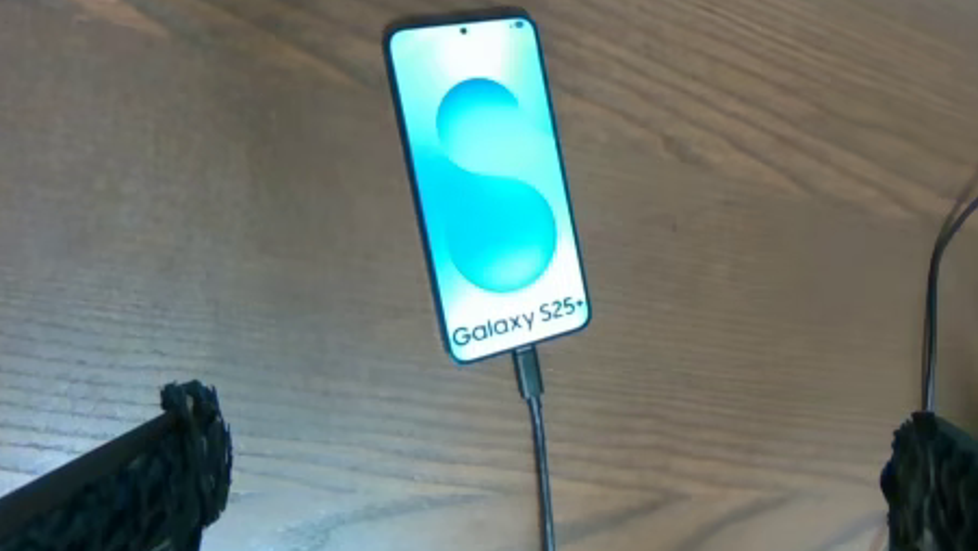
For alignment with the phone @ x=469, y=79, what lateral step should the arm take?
left 1.6 inches
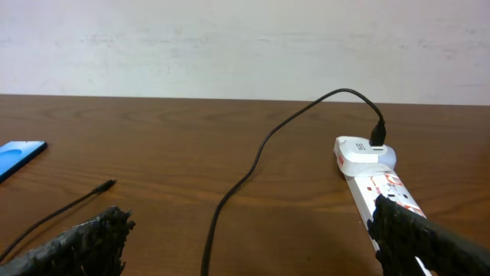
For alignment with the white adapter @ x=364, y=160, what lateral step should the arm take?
right 6.1 inches
